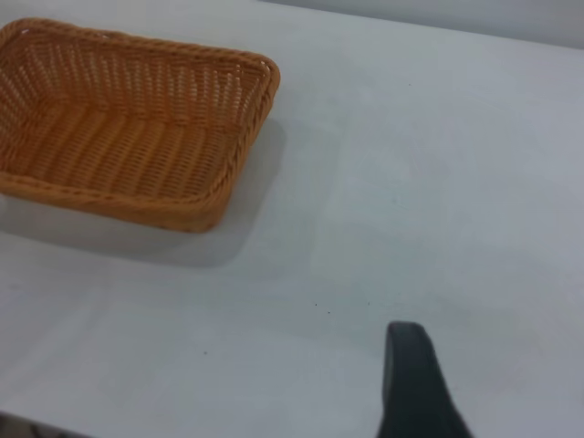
- The spot at pixel (410, 284): more than 80 centimetres from the lens or not?
- No
- Guess how far the spot at pixel (436, 142) is from the lens.
- 59.4 centimetres
- Estimate how far from the lens the spot at pixel (276, 257) is.
- 51.3 centimetres
- Please identify which of the spot at pixel (249, 88) and the spot at pixel (349, 32) is nearest the camera.
- The spot at pixel (249, 88)
- How far back from the lens is the spot at pixel (118, 133)?
- 59.0 centimetres
- Tell me how far into the scene the spot at pixel (259, 62) sits, measured from the camera.
- 53.1 centimetres
